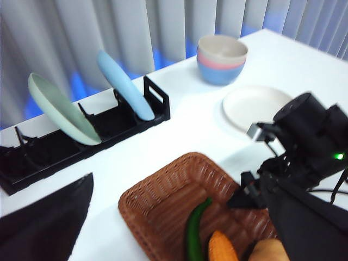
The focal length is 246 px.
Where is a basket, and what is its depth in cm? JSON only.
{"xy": [157, 206], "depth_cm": 47.8}
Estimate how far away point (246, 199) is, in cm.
40.6
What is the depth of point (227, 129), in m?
0.646
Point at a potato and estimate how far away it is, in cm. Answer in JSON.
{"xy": [269, 251], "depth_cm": 35.4}
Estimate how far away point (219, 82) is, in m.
0.768
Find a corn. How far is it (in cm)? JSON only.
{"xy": [223, 247], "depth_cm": 38.4}
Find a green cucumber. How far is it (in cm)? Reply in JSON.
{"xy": [195, 231], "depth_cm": 41.8}
